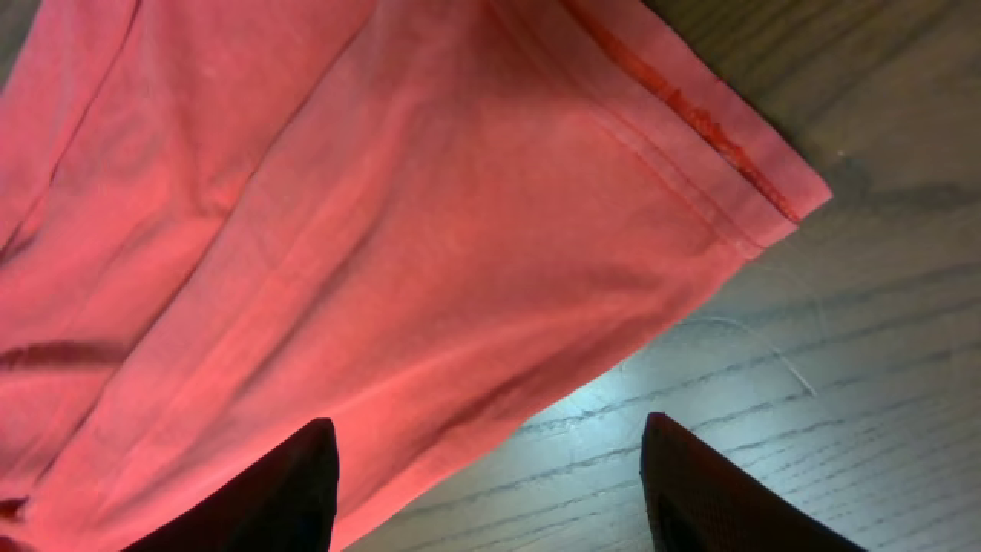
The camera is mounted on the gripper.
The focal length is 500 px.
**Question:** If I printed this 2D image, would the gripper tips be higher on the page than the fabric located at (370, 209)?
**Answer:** No.

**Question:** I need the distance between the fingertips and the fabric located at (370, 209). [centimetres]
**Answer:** Measured at the fingertips, my distance to the fabric located at (370, 209) is 14.2 centimeters.

